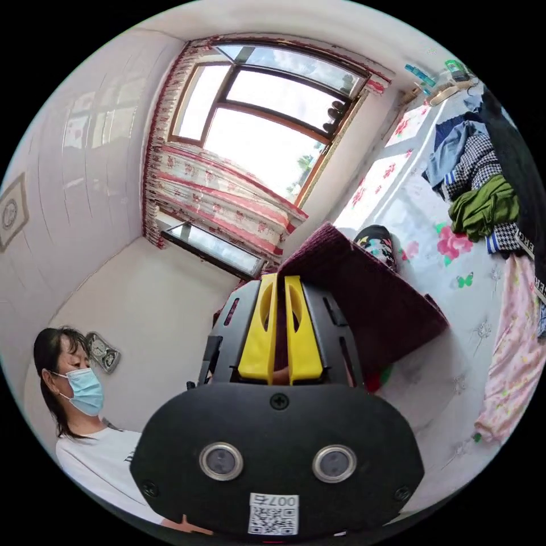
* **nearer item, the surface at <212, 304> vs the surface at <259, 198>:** The surface at <259, 198>
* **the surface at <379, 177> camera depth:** 82.5 cm
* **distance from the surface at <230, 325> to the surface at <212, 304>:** 221.4 cm
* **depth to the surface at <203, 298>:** 209.5 cm
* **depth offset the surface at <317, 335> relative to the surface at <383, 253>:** -37.1 cm
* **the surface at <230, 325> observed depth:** 8.0 cm
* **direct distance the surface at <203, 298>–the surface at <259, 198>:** 149.5 cm
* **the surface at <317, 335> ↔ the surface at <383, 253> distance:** 51.0 cm
